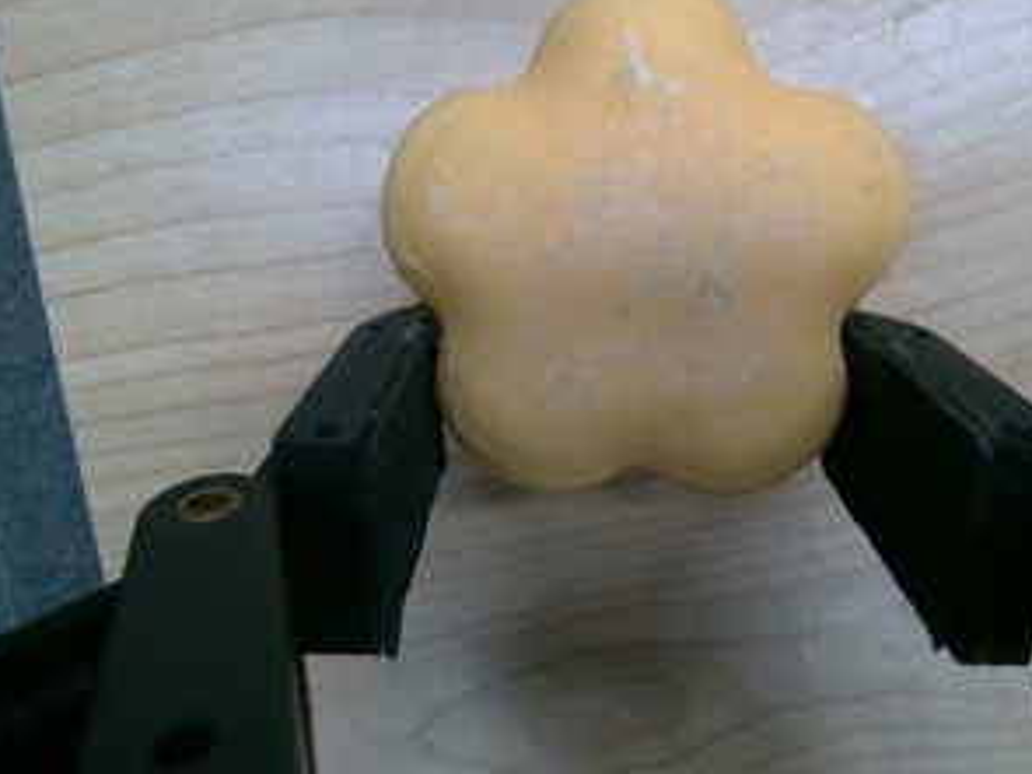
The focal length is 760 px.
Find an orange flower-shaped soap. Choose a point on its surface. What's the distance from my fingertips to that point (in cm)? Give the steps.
Where the fingertips would meet: at (628, 397), depth ≈ 11.2 cm
Orange flower-shaped soap: at (645, 204), depth ≈ 7.6 cm
Ahead = object depth − fingertip depth = 7.6 − 11.2 = -3.6 cm
Right of the fingertips ≈ -0.2 cm
Down from the fingertips ≈ -2.1 cm
Total distance = √(ahead² + right² + down²) = √((-3.6)² + (-0.2)² + (-2.1)²) = 4.2 cm
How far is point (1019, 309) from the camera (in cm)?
11.5
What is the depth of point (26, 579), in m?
0.829
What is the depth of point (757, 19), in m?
0.114
